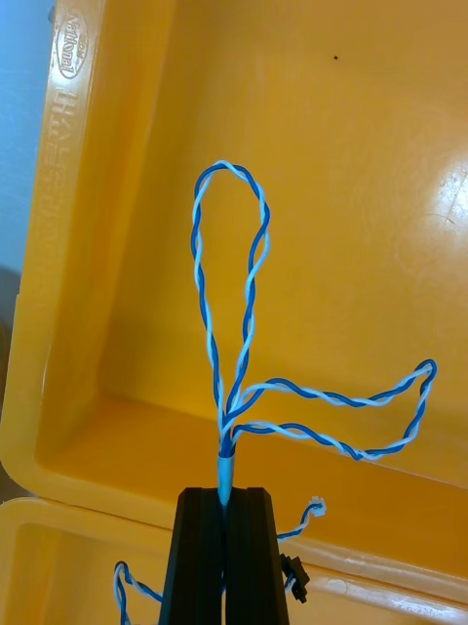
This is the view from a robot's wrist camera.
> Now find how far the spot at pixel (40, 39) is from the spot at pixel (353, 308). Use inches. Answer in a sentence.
The spot at pixel (353, 308) and the spot at pixel (40, 39) sit about 7.9 inches from each other.
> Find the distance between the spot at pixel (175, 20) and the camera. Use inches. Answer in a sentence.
Along the camera's viewing axis, the spot at pixel (175, 20) is 6.7 inches out.
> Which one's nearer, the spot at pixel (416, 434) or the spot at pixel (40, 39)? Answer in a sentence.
For the spot at pixel (416, 434) versus the spot at pixel (40, 39), closer to the camera is the spot at pixel (40, 39).
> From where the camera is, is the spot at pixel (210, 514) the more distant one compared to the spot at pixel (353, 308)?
Nope.
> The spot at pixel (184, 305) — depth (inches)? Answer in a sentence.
Seen from the camera, the spot at pixel (184, 305) lies at a depth of 8.4 inches.
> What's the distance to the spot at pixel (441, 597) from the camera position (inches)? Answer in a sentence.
The spot at pixel (441, 597) has a depth from the camera of 7.3 inches.
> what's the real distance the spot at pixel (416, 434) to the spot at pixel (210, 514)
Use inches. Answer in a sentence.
The spot at pixel (416, 434) and the spot at pixel (210, 514) sit about 7.2 inches from each other.
